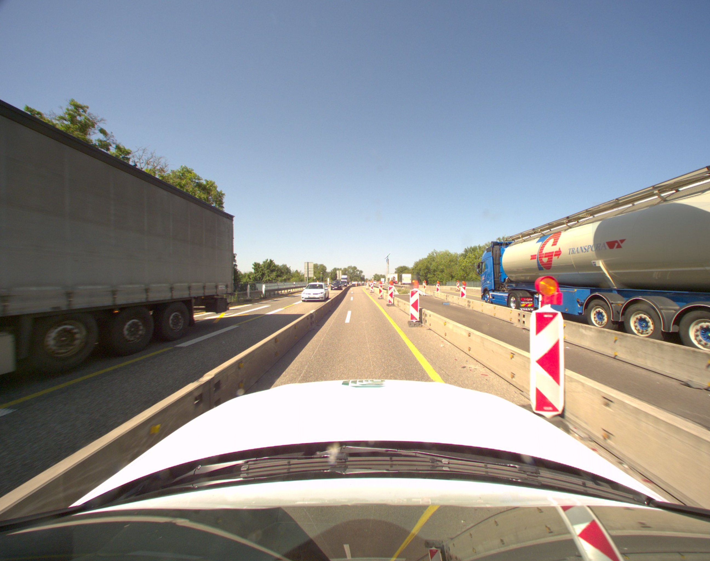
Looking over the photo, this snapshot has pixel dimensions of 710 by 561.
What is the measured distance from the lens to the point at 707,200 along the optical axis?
5139mm

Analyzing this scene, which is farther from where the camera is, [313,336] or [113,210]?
[313,336]

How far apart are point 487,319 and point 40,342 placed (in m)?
11.4

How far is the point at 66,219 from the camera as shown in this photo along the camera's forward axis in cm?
433

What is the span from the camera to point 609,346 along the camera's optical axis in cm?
529

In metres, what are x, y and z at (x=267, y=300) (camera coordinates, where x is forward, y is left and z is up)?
(20.90, 7.25, -1.71)

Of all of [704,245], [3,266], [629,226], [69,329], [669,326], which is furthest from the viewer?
[629,226]

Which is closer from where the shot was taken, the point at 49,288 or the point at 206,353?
the point at 49,288

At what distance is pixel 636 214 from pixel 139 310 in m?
12.4

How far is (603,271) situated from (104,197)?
12.4 meters

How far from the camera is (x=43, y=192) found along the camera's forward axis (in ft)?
13.2

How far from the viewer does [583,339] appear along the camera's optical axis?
5991mm

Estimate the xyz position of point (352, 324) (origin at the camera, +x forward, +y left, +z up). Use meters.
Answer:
(9.13, 0.25, -1.55)

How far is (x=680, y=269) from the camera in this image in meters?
5.77

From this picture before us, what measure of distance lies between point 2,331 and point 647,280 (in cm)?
1293

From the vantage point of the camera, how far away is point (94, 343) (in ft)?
16.0

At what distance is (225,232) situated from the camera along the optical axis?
9.55 metres

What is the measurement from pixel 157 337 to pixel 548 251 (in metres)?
12.9

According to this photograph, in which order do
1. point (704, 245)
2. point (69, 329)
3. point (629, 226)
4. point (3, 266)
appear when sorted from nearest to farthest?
point (3, 266) → point (69, 329) → point (704, 245) → point (629, 226)

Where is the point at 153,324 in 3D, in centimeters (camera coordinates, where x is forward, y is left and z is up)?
(623, 485, -105)

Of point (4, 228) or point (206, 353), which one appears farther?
point (206, 353)

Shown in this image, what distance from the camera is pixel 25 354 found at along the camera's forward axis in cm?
386

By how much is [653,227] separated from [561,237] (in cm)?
345
